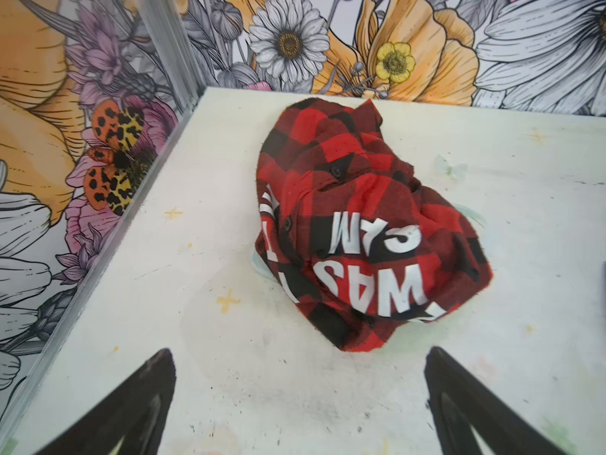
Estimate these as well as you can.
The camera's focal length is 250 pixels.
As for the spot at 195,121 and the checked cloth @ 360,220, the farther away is the spot at 195,121.
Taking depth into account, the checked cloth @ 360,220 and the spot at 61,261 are 354 millimeters apart.
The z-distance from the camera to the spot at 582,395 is 223 millimeters.
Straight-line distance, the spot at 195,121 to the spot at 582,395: 559 millimeters.
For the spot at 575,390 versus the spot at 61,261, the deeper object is the spot at 61,261.
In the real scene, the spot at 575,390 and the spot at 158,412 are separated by 326 millimeters, point to point.
